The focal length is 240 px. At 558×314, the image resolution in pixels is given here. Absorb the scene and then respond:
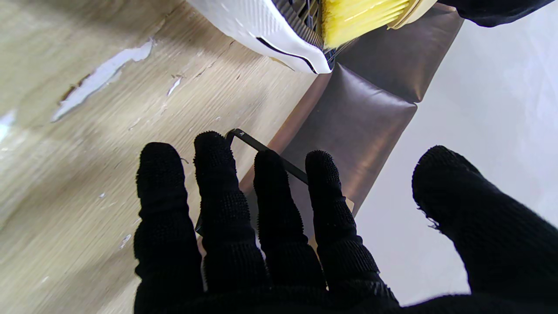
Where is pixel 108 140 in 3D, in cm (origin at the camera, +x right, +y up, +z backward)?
(-10.0, 0.8, -13.5)

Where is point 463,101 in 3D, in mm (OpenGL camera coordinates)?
(368, 109, -489)

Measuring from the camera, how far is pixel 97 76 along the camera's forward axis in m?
0.108

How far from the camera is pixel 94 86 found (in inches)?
4.33

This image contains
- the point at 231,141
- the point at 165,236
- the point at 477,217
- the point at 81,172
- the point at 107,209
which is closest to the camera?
the point at 477,217

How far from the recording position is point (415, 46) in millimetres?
521

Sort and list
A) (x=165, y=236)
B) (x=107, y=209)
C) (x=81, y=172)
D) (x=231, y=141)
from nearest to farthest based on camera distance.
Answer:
(x=165, y=236) → (x=81, y=172) → (x=107, y=209) → (x=231, y=141)

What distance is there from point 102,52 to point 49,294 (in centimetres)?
17.8

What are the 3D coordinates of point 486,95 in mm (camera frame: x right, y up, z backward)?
(419, 124, -490)

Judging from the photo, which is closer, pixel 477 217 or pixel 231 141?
pixel 477 217

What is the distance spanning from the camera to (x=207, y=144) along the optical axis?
0.098 meters

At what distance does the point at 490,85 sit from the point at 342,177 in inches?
14.61

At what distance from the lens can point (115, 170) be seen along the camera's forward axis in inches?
6.04

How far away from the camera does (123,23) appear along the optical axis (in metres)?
0.105

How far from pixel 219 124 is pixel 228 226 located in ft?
0.584

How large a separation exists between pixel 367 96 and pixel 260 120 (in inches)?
10.31

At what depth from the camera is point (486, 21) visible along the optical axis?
0.542 ft

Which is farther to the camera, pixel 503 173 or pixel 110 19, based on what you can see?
pixel 503 173

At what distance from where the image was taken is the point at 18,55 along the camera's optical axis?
80mm

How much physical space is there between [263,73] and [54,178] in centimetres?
20.7

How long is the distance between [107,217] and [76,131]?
0.088m

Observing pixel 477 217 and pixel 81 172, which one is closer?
pixel 477 217

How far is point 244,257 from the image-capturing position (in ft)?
0.264
